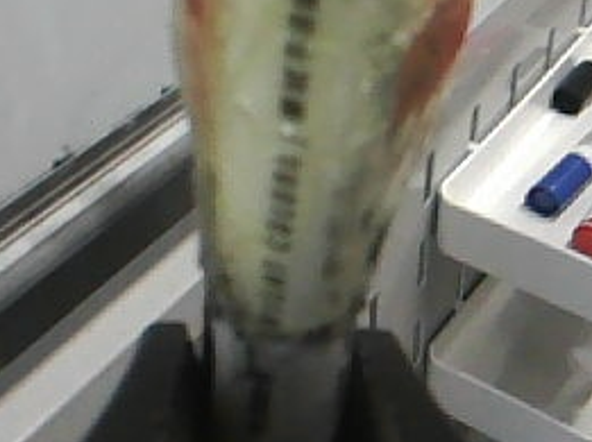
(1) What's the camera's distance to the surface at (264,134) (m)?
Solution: 0.089 meters
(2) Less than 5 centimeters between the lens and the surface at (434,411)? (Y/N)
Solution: N
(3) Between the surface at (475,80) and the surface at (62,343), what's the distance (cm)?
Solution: 22.5 centimeters
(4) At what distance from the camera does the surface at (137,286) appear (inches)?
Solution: 11.3 inches
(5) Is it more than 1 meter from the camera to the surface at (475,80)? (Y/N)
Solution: N
